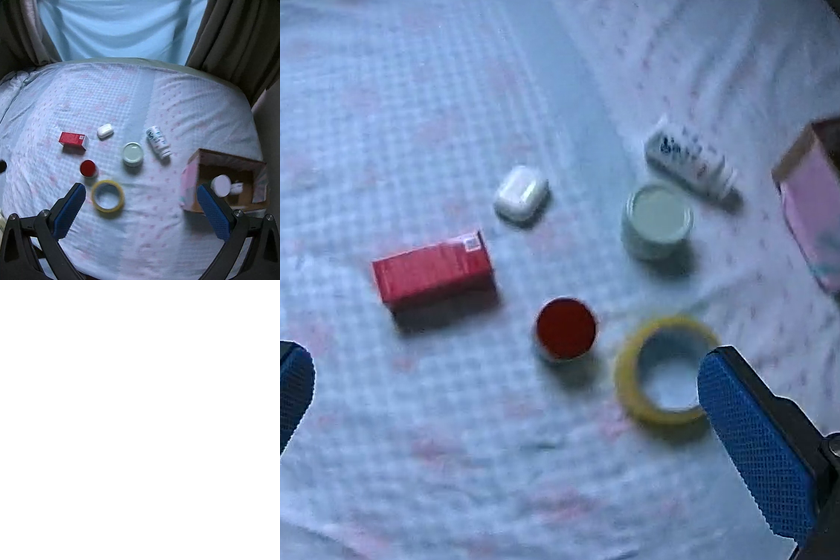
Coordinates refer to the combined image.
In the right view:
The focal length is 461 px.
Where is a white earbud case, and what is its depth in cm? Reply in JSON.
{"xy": [521, 196], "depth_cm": 45.0}
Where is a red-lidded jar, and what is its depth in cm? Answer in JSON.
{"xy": [566, 328], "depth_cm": 37.4}
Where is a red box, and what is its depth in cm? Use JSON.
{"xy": [434, 274], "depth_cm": 39.0}
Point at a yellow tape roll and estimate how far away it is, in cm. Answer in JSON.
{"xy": [666, 371], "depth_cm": 39.0}
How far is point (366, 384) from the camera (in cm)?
37.7
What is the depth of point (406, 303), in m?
0.40
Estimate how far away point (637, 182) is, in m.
0.48
